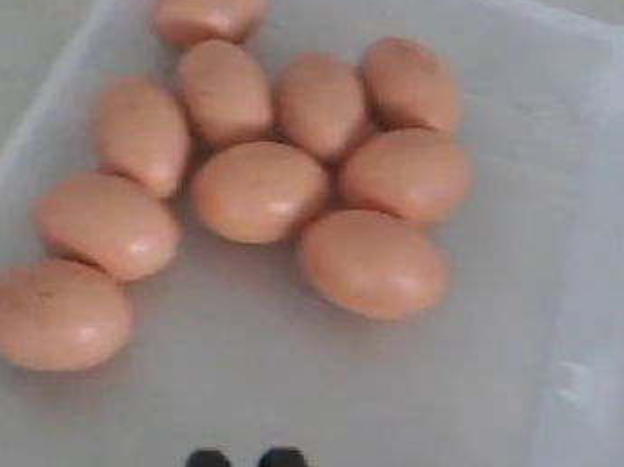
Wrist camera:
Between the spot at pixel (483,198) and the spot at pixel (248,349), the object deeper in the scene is the spot at pixel (483,198).
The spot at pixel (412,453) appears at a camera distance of 361 mm.
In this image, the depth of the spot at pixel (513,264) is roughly 417 mm.
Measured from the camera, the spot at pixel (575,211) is 440 mm away.
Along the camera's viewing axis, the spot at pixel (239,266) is 392 mm out.
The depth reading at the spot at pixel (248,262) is 394 mm.
